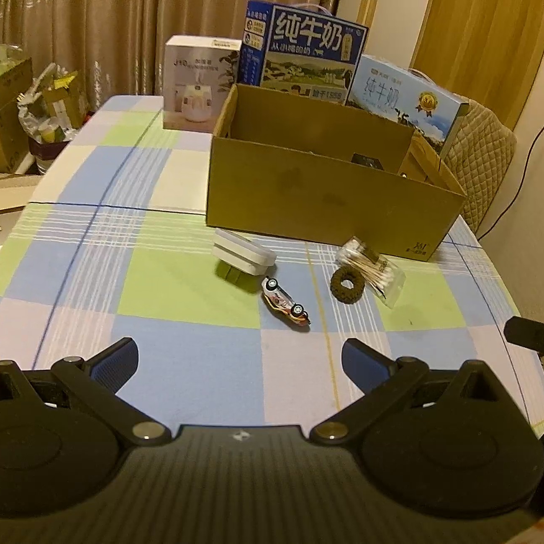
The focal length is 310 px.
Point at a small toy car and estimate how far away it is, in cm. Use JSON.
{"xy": [278, 299], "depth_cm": 30.7}
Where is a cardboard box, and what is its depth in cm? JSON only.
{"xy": [285, 174], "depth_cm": 33.0}
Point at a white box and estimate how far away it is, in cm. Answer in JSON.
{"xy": [198, 65], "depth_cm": 46.8}
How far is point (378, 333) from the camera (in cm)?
32.0
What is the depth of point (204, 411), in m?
0.24
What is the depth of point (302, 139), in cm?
50.7
